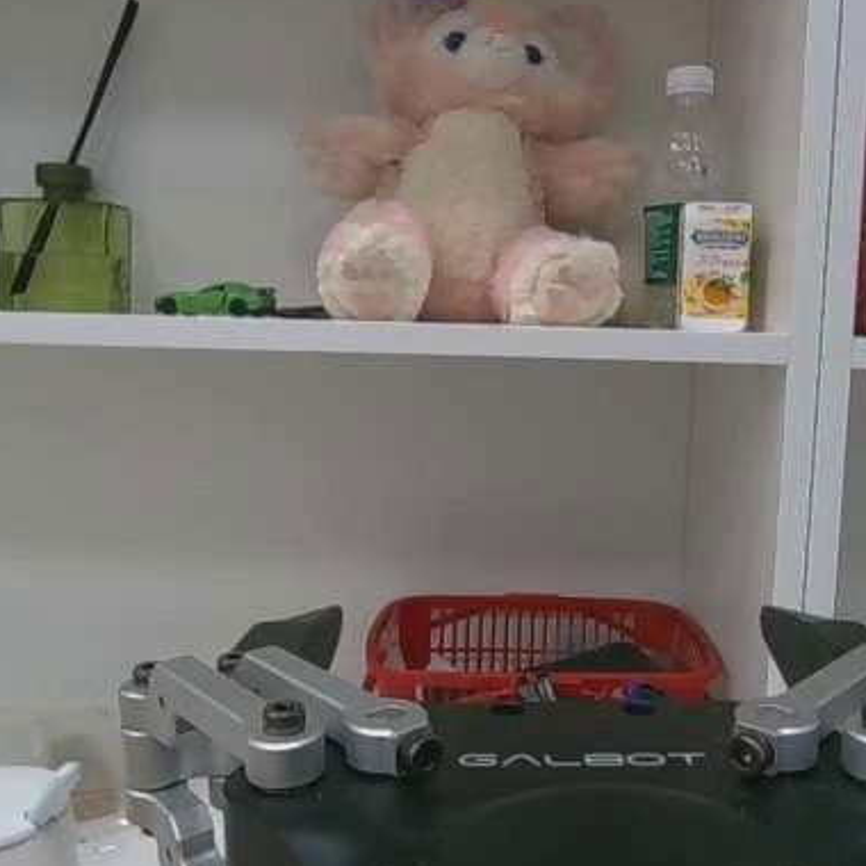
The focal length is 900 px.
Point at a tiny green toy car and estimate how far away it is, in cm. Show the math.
Location: (226, 297)
Edge pixels: (156, 299), (274, 299)
Span in pixels = 274 − 156 = 118 px
Real span ≈ 7.7 cm
Distance from the camera = focal length × real span ÷ span in pixels = 900 × 7.7 ÷ 118 = 58.7 cm
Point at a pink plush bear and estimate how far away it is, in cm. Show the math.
Location: (481, 160)
Edge pixels: (306, 141), (625, 150)
Span in pixels = √((625 − 306)² + (150 − 141)²) = 319 px
Real span ≈ 22.6 cm
Distance from the camera = focal length × real span ÷ span in pixels = 900 × 22.6 ÷ 319 = 63.8 cm
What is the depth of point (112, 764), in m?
0.675
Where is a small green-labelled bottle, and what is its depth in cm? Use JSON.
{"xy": [60, 244], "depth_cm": 69.9}
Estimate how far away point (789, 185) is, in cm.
52.7
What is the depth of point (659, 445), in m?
0.766
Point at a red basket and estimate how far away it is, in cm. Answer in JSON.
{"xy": [436, 646], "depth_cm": 75.8}
